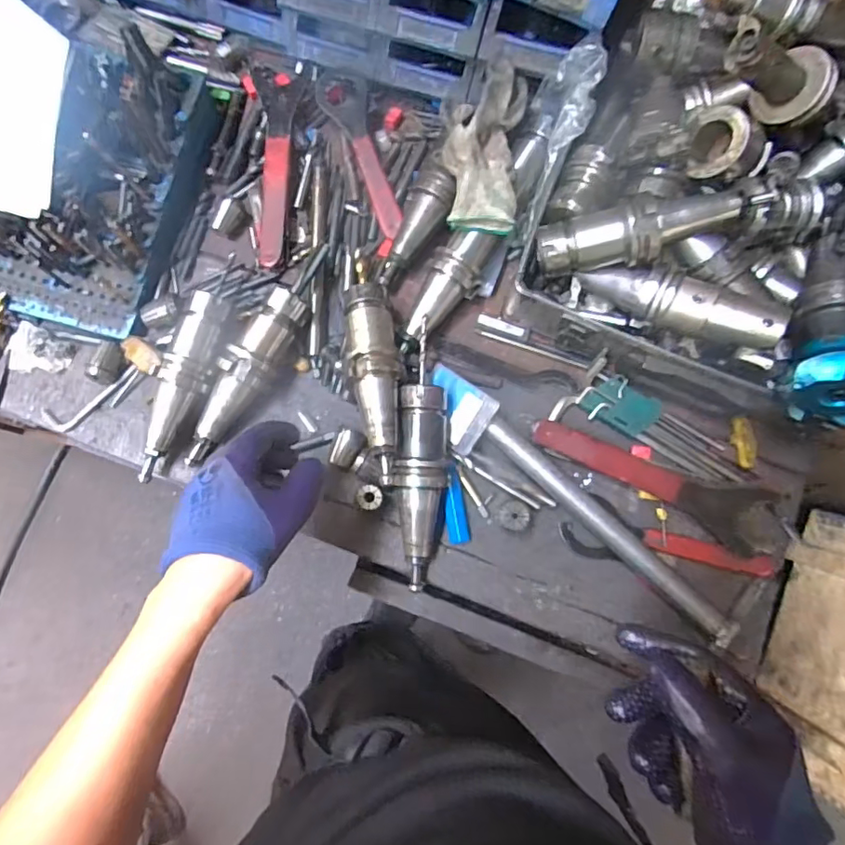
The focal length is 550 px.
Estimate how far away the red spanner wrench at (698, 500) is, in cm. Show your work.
Opposite edges: (533, 438), (774, 514)
Actual span across the line of sight ~ 24.9 cm
Apparent span = sqrt((774 - 533)**2 + (514 - 438)**2) = 253 px
Distance from the camera = focal length * actual span / apparent span = 550 * 24.9 / 253 = 54.1 cm
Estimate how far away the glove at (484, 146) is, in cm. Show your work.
Opposite edges: (498, 57), (481, 232)
Actual span across the line of sight ~ 17.3 cm
Apparent span = sqrt((498 - 481)**2 + (232 - 57)**2) = 176 px
Distance from the camera = focal length * actual span / apparent span = 550 * 17.3 / 176 = 54.1 cm
